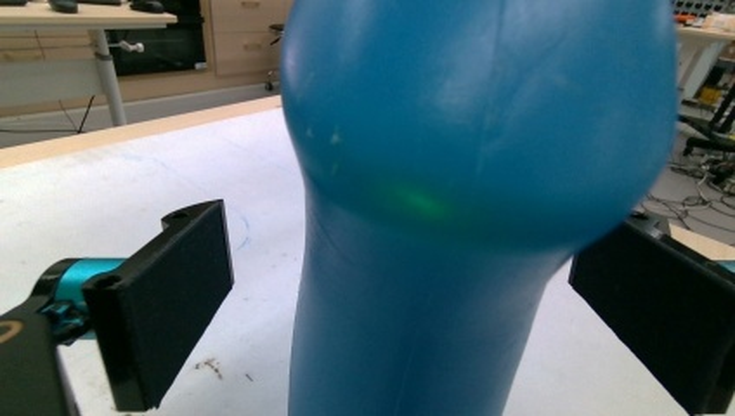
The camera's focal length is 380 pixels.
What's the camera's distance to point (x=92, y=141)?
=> 39.0 centimetres
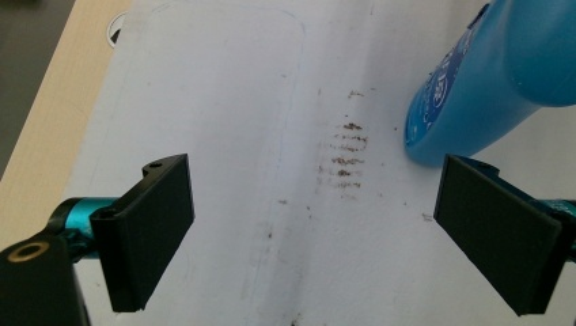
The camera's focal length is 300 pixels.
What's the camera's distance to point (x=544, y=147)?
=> 25.8 centimetres
